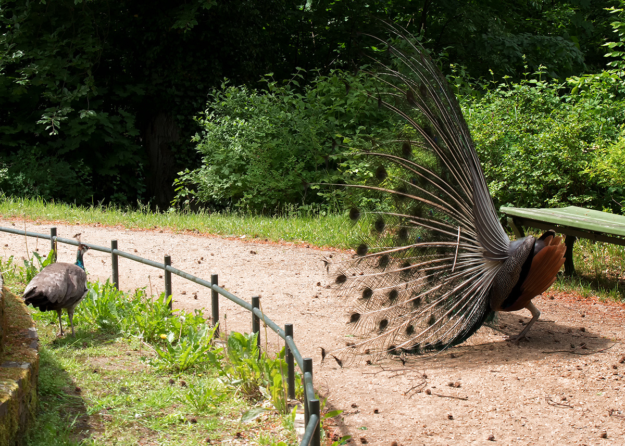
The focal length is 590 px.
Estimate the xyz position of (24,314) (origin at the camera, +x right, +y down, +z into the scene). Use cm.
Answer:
(-214, 68, 439)

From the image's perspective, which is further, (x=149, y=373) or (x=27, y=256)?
(x=27, y=256)

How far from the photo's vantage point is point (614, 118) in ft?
30.4

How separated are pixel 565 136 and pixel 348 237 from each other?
3.50 metres

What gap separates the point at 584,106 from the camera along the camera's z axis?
9.21 metres

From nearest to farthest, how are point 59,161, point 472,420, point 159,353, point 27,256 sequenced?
point 472,420
point 159,353
point 27,256
point 59,161

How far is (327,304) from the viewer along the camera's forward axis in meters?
6.70

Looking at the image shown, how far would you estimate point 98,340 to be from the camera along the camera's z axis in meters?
5.28

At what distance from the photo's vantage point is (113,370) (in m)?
4.60

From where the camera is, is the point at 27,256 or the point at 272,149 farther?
the point at 272,149

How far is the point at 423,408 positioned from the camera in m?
4.09

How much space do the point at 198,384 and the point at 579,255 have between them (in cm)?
563

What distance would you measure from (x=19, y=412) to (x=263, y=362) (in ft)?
5.28

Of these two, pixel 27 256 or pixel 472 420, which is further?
pixel 27 256

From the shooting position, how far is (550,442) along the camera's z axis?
143 inches

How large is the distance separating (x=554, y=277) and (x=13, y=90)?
13.5 meters

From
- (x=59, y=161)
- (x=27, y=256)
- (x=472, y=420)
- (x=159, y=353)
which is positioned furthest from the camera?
(x=59, y=161)

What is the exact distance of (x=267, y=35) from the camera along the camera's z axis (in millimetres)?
16031

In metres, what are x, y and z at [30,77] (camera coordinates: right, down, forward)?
(-7.00, -3.62, 14.69)

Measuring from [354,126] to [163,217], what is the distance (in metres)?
4.15

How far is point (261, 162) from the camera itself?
1169 centimetres

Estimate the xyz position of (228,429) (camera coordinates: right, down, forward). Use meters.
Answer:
(-0.54, 1.32, 3.77)

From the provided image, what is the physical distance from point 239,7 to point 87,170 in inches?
216
